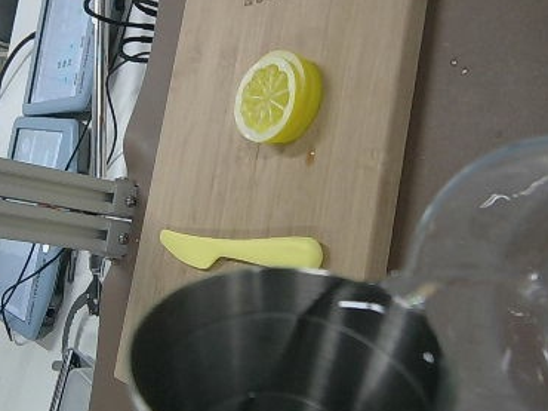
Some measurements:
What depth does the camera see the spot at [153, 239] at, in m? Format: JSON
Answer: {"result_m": 0.55}
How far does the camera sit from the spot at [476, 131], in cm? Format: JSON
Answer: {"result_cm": 37}
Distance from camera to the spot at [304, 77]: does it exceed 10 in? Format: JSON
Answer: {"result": true}
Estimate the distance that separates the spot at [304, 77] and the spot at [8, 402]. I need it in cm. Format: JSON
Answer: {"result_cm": 76}
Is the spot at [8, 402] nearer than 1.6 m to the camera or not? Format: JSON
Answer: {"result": true}
